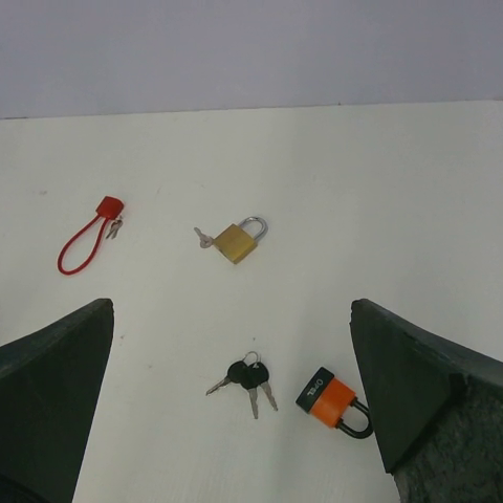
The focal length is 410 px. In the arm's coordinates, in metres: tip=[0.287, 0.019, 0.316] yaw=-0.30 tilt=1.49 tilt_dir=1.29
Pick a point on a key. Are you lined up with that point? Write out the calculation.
Key: pixel (236, 372)
Going straight down, the gripper lands at: (320, 453)
Gap right in the picture ≈ -0.082 m
Gap up in the picture ≈ 0.086 m
Picture right, in the arm's axes = (cos(yaw), sin(yaw)) = (cos(-0.30), sin(-0.30)) = (0.955, -0.296)
Picture up, in the arm's axes = (-sin(yaw), cos(yaw)) = (0.296, 0.955)
Move = gap right × picture right + gap up × picture up = -0.082 × (0.955, -0.296) + 0.086 × (0.296, 0.955) = (-0.053, 0.106) m
Target = tip + move = (0.287, 0.019) + (-0.053, 0.106) = (0.234, 0.125) m
Distance to move = √((-0.053)² + 0.106²) = 0.119 m
Lined up (within 0.02 m)? 0.119 ≥ 0.02, so no
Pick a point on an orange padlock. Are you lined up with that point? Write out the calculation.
Orange padlock: pixel (325, 398)
Going straight down, the gripper lands at: (320, 453)
Gap right in the picture ≈ 0.012 m
Gap up in the picture ≈ 0.045 m
Picture right, in the arm's axes = (cos(yaw), sin(yaw)) = (cos(-0.30), sin(-0.30)) = (0.955, -0.296)
Picture up, in the arm's axes = (-sin(yaw), cos(yaw)) = (0.296, 0.955)
Move = gap right × picture right + gap up × picture up = 0.012 × (0.955, -0.296) + 0.045 × (0.296, 0.955) = (0.025, 0.039) m
Target = tip + move = (0.287, 0.019) + (0.025, 0.039) = (0.312, 0.058) m
Distance to move = √(0.025² + 0.039²) = 0.046 m
Lined up (within 0.02 m)? 0.046 ≥ 0.02, so no
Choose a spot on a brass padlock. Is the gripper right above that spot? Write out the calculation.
Brass padlock: pixel (236, 243)
Going straight down, the gripper lands at: (320, 453)
Gap right in the picture ≈ -0.078 m
Gap up in the picture ≈ 0.252 m
Picture right, in the arm's axes = (cos(yaw), sin(yaw)) = (cos(-0.30), sin(-0.30)) = (0.955, -0.296)
Picture up, in the arm's axes = (-sin(yaw), cos(yaw)) = (0.296, 0.955)
Move = gap right × picture right + gap up × picture up = -0.078 × (0.955, -0.296) + 0.252 × (0.296, 0.955) = (0.000, 0.264) m
Target = tip + move = (0.287, 0.019) + (0.000, 0.264) = (0.287, 0.283) m
Distance to move = √(0.000² + 0.264²) = 0.264 m
Lined up (within 0.02 m)? 0.264 ≥ 0.02, so no
